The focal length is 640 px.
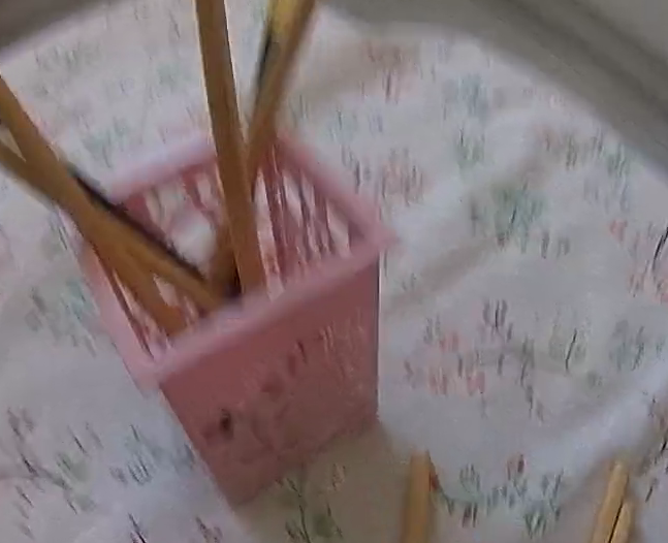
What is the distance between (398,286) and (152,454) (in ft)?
0.426

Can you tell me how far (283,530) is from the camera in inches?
8.71

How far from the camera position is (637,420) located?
243 millimetres

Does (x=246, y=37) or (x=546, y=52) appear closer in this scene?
(x=246, y=37)

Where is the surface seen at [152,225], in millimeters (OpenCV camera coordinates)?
(-60, -17, 204)

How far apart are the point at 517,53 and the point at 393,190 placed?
69.2 centimetres

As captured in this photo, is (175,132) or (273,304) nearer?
(273,304)

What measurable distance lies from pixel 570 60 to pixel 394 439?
2.763 feet

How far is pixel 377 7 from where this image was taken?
989 mm

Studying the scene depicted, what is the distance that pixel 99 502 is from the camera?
0.229 m

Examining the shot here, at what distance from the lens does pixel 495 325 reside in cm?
27.5

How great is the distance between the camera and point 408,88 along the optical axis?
38.9cm

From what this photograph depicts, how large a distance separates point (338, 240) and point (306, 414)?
0.202 feet

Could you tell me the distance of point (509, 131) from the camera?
36.0cm

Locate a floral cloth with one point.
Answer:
(568, 327)

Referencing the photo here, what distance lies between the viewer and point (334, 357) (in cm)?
19.6

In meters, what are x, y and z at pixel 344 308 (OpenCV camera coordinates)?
(0.003, 0.010, 0.179)

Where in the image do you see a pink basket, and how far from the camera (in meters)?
(268, 346), 0.169 meters

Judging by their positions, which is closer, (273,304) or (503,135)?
(273,304)
